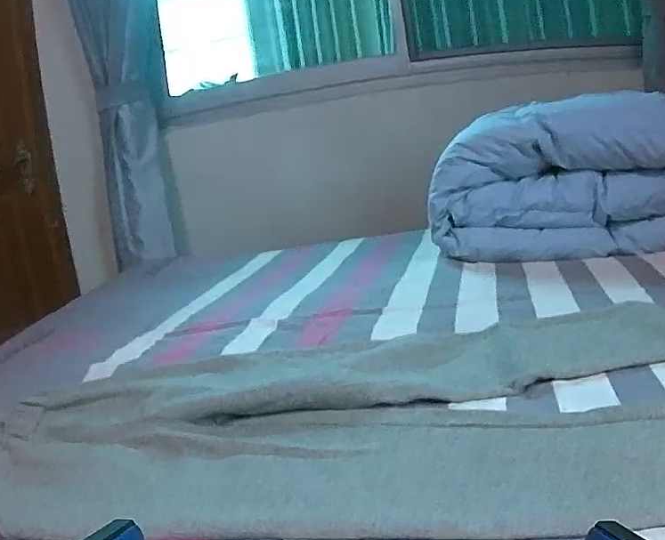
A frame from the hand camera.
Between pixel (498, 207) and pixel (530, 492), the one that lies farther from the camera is pixel (498, 207).
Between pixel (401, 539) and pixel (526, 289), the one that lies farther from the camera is pixel (526, 289).
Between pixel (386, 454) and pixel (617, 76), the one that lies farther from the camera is pixel (617, 76).
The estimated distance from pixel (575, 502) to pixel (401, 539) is 4.8 inches.
